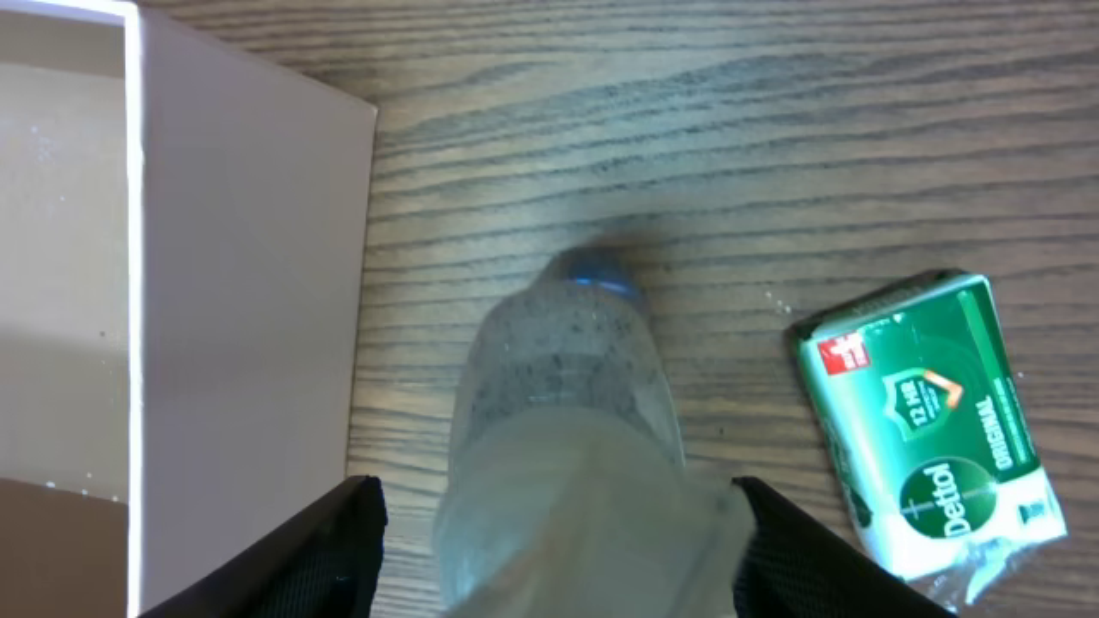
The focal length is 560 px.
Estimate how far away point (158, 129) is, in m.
0.109
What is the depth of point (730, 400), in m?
0.203
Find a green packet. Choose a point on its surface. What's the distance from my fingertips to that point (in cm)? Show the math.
Where the fingertips would meet: pixel (543, 511), depth ≈ 9.5 cm
Green packet: pixel (902, 357), depth ≈ 16.7 cm
Ahead = object depth - fingertip depth = 16.7 - 9.5 = 7.2 cm
Right of the fingertips ≈ 10.8 cm
Down from the fingertips ≈ -1.9 cm
Straight-line distance = sqrt(ahead^2 + right^2 + down^2) = sqrt(7.2^2 + 10.8^2 + (-1.9)^2) = 13.1 cm
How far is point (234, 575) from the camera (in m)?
0.061
